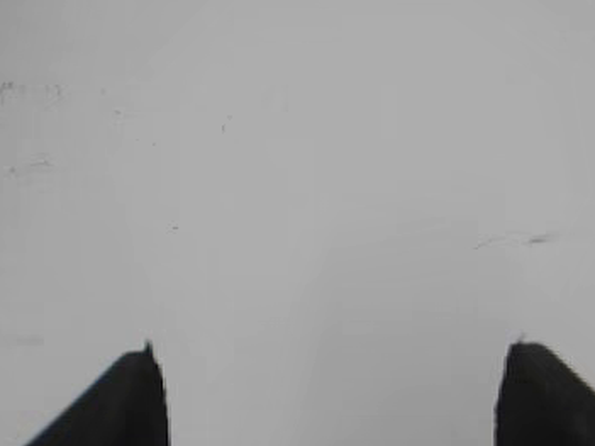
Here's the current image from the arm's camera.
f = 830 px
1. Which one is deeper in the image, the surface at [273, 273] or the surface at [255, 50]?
the surface at [255, 50]
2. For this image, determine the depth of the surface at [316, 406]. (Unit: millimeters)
roughly 336 mm
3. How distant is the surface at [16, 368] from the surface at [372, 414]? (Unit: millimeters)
roughly 149 mm
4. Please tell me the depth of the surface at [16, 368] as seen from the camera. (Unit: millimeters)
roughly 353 mm
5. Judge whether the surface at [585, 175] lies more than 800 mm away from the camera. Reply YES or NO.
NO
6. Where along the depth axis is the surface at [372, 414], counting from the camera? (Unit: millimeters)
roughly 333 mm
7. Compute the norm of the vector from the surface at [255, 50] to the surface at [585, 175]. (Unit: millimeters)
roughly 186 mm
